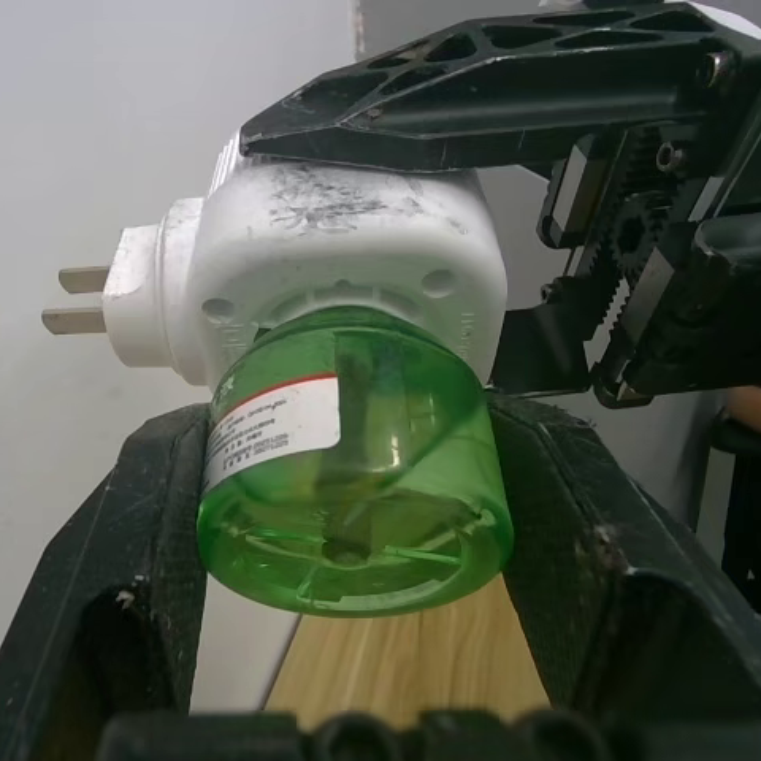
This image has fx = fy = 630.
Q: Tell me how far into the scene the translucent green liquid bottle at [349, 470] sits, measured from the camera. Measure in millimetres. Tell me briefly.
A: The distance from the camera to the translucent green liquid bottle at [349, 470] is 71mm.
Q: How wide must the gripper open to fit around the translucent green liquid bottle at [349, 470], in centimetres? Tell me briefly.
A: The span of the translucent green liquid bottle at [349, 470] from edge to edge is 3.7cm.
